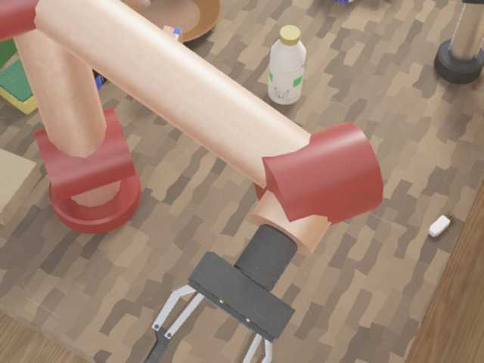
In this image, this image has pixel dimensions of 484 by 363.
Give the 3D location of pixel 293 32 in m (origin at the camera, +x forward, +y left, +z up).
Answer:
(1.071, -0.076, 0.222)

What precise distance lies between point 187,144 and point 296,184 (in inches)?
17.18

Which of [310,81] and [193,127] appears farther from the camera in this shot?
[310,81]

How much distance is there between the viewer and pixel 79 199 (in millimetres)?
1007

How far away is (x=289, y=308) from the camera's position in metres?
0.734

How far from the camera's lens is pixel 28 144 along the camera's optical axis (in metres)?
1.119

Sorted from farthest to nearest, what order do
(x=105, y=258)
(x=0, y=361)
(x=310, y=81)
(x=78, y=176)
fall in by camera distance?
(x=0, y=361), (x=310, y=81), (x=105, y=258), (x=78, y=176)

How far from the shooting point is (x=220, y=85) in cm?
74.0

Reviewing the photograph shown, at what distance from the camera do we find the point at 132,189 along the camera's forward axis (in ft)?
3.394

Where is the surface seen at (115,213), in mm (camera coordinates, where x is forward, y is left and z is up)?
(1012, 178, -45)

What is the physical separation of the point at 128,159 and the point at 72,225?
5.82 inches

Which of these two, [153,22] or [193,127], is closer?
[193,127]

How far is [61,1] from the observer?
2.409 ft

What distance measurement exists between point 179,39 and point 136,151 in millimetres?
193

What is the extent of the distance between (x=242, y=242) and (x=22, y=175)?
1.097 ft

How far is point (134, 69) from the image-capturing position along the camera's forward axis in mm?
737

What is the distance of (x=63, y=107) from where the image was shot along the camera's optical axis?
86.0cm

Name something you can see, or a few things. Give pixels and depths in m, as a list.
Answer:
- bottle [286, 66]: 1.094 m
